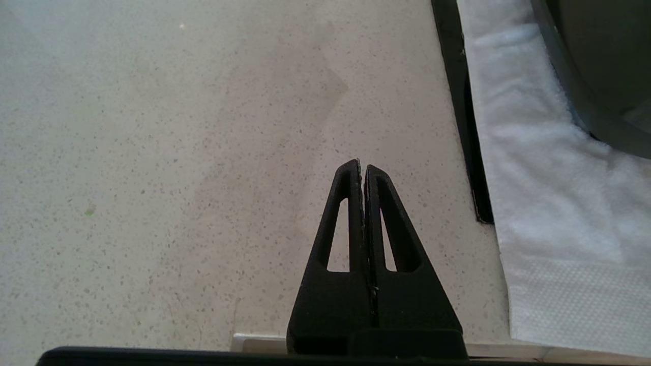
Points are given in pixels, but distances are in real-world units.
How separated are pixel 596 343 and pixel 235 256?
11.64 inches

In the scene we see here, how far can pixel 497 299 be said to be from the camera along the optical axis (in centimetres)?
26.9

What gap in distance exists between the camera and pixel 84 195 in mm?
323

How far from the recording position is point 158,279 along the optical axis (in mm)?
290

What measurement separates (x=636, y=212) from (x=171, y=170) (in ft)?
1.42

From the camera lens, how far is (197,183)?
324 millimetres

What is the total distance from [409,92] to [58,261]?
380 millimetres

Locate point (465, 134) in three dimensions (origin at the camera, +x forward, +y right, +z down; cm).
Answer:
(33.1, 14.0, -5.3)

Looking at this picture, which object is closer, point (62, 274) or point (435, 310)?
point (435, 310)

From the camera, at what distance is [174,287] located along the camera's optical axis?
0.29 m

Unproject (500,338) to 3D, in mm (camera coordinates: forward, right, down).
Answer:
(257, 136, 119)

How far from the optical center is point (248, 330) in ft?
0.88

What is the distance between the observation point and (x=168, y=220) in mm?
310

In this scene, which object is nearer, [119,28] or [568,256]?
[568,256]

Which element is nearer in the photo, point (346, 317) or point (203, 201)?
point (346, 317)

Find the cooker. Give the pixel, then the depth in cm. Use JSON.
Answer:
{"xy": [599, 66], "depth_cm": 31.4}

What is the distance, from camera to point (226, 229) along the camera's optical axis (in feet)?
1.00

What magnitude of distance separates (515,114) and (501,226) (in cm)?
11.8
